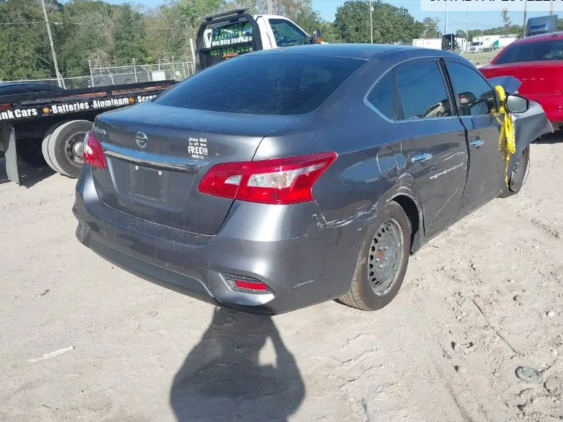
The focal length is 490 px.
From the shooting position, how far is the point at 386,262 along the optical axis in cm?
326

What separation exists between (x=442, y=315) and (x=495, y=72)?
18.9 ft

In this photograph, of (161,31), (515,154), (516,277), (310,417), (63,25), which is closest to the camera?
(310,417)

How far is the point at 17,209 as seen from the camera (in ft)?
19.5

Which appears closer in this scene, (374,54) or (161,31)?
(374,54)

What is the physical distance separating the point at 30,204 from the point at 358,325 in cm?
476

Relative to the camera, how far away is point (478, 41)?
247ft

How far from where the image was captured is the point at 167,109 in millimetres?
3057

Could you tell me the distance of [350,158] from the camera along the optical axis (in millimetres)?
2677

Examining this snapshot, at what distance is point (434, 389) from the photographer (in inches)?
101

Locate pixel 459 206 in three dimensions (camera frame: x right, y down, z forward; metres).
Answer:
(1.44, -0.04, 3.98)

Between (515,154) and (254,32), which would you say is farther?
(254,32)

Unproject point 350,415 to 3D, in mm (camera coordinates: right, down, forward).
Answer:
(336, 989, 2404)

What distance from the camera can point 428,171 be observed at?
337 centimetres

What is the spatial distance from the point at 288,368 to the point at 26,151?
7.15 m

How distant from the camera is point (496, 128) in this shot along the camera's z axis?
4.36m

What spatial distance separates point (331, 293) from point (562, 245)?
258cm

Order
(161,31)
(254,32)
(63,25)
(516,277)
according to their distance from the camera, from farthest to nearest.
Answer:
(161,31)
(63,25)
(254,32)
(516,277)

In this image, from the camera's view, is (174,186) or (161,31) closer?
(174,186)

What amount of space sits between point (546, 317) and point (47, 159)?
21.6 feet

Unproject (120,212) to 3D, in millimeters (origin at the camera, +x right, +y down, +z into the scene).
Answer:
(-966, 6, 2970)

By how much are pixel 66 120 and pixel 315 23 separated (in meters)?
60.6

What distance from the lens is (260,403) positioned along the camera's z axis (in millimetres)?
2489
